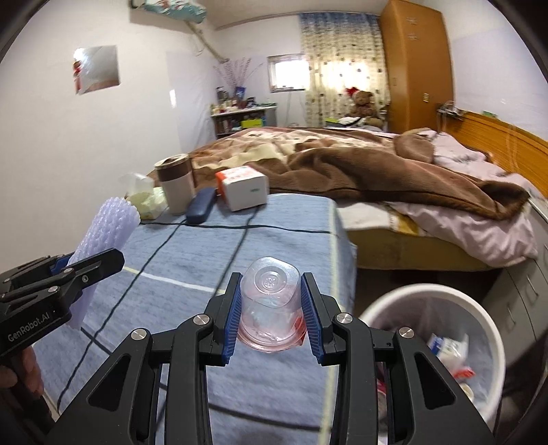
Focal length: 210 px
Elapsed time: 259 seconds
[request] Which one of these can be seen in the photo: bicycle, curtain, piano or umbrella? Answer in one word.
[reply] Curtain
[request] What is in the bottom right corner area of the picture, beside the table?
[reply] It is a round white bin with some rubbish inside.
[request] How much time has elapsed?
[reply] 259 seconds have elapsed.
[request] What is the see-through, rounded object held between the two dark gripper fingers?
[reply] A clear plastic bottle
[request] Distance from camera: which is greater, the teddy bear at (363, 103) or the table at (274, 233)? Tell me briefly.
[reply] The farther one is the teddy bear.
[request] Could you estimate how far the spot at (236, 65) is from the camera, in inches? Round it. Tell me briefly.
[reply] It's 84 in away.
